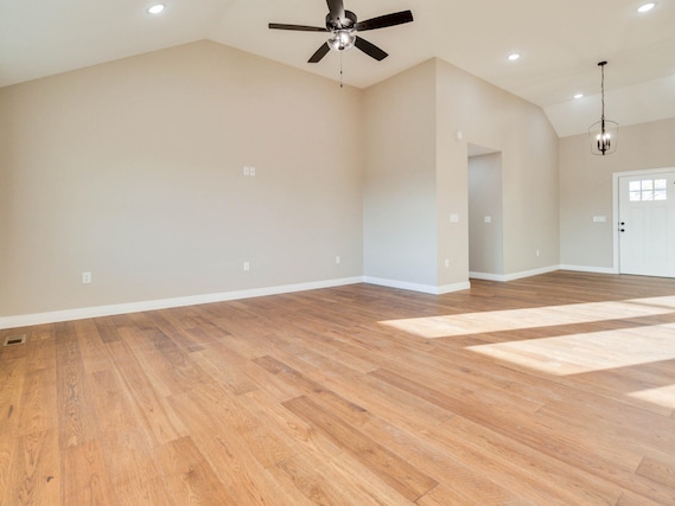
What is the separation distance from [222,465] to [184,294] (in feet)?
11.5

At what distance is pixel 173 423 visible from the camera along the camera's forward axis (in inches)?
71.2

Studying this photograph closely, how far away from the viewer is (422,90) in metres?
5.32

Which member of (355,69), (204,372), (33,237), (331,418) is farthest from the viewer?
(355,69)

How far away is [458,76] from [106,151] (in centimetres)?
502

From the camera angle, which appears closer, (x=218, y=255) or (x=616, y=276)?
(x=218, y=255)

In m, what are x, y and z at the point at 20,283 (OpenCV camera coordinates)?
(-3.33, 0.32, 3.67)

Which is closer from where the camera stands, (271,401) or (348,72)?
(271,401)

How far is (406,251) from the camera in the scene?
5.71 meters

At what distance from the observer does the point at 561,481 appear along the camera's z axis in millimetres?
1372

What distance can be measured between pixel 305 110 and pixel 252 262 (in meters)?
2.59

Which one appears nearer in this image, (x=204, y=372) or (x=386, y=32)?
(x=204, y=372)

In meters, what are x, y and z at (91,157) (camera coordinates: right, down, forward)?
(-2.80, -1.10, 3.99)

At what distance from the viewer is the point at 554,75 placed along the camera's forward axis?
5821 mm

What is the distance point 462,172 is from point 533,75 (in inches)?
81.0

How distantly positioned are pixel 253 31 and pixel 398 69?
228cm

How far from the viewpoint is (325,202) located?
235 inches

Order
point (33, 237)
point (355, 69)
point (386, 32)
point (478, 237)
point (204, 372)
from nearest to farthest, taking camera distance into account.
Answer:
point (204, 372)
point (33, 237)
point (386, 32)
point (355, 69)
point (478, 237)

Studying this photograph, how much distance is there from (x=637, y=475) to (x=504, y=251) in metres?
5.42

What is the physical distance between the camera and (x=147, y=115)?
4312mm

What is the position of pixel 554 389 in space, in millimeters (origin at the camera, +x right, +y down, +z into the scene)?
(1334, 839, 2186)

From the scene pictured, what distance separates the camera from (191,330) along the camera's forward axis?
3533 millimetres

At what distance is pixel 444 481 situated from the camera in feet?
4.50
